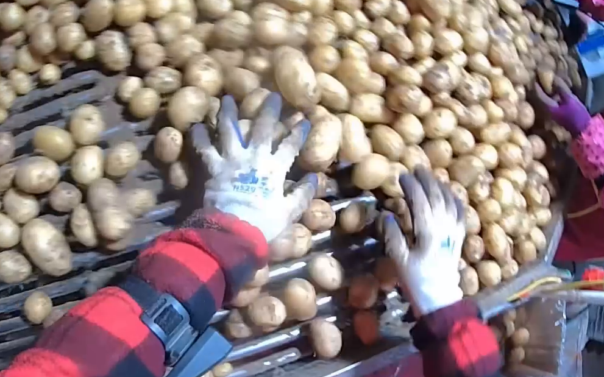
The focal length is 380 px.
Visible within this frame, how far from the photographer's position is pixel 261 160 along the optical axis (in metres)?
0.405

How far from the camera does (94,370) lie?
220mm

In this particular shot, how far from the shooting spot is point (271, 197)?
0.396 m

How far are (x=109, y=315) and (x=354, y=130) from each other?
369 millimetres

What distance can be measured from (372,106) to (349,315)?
308 mm

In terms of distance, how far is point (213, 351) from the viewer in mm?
306

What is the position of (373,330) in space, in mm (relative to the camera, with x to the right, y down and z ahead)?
(111, 212, 533)

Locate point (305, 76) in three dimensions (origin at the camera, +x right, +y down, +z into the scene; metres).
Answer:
(0.005, -0.136, 0.444)

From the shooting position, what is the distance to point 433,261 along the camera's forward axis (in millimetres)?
394

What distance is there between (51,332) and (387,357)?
44.6 cm

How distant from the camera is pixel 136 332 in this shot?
0.849 ft

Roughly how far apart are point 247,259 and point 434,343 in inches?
8.89

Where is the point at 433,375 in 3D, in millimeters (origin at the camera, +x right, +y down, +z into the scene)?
(154, 206, 366)

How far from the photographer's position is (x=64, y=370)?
0.652 ft

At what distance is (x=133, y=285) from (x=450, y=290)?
338 mm

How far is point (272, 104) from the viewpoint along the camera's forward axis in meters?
0.427

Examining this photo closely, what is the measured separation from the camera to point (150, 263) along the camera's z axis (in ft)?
0.998

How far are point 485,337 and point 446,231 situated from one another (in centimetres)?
13.1
